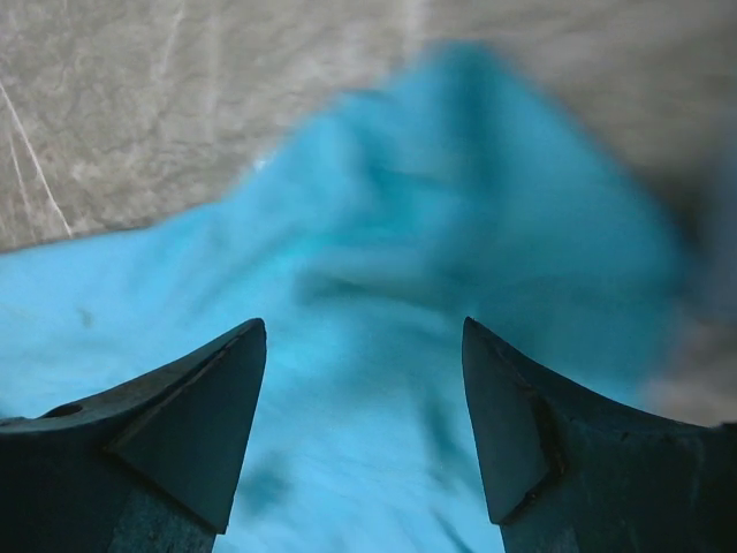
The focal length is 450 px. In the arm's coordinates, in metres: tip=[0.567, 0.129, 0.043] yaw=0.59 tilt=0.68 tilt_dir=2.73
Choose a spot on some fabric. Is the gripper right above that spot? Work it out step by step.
Fabric: pixel (439, 198)
Spot straight below the gripper: (384, 310)
Offset right in the image ≈ 0.020 m
Offset up in the image ≈ 0.042 m
Image right, in the arm's axes = (cos(yaw), sin(yaw)) = (cos(0.59), sin(0.59)) = (0.831, 0.556)
Image up, in the arm's axes = (-sin(yaw), cos(yaw)) = (-0.556, 0.831)
Move = offset right × image right + offset up × image up = 0.020 × (0.831, 0.556) + 0.042 × (-0.556, 0.831) = (-0.007, 0.046) m
Target = tip + move = (0.567, 0.129) + (-0.007, 0.046) = (0.560, 0.175) m
Length of the move = √((-0.007)² + 0.046²) = 0.047 m
Lined up (within 0.02 m)? 0.047 ≥ 0.02, so no
